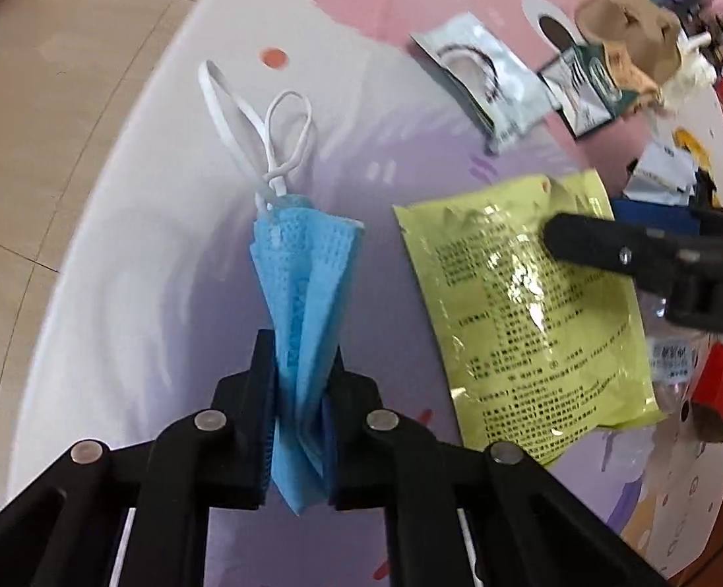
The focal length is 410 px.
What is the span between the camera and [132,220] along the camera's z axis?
0.444 ft

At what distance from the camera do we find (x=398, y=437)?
74 millimetres

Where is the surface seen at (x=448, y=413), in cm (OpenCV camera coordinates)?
(3.9, 5.3, 17.1)

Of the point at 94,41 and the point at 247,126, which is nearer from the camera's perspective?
the point at 247,126

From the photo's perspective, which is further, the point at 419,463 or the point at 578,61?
the point at 578,61

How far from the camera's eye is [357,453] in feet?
0.240

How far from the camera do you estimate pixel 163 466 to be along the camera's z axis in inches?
2.39

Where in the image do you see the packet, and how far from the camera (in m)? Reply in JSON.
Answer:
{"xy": [521, 305], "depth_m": 0.153}

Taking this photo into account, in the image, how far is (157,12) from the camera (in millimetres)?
818

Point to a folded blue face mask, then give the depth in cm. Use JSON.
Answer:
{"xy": [302, 293], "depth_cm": 10.3}

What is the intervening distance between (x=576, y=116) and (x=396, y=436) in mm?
225

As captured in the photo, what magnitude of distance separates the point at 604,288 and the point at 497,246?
5.4 centimetres

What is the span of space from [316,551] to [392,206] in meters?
0.151

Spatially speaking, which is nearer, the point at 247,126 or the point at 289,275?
the point at 289,275

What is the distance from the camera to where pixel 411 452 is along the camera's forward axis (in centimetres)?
7.0

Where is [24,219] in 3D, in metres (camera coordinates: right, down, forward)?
(-0.737, -0.141, 0.665)

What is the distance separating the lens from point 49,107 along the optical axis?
70.0 centimetres

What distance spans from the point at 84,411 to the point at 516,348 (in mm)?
166

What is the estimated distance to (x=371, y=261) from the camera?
16.7 cm
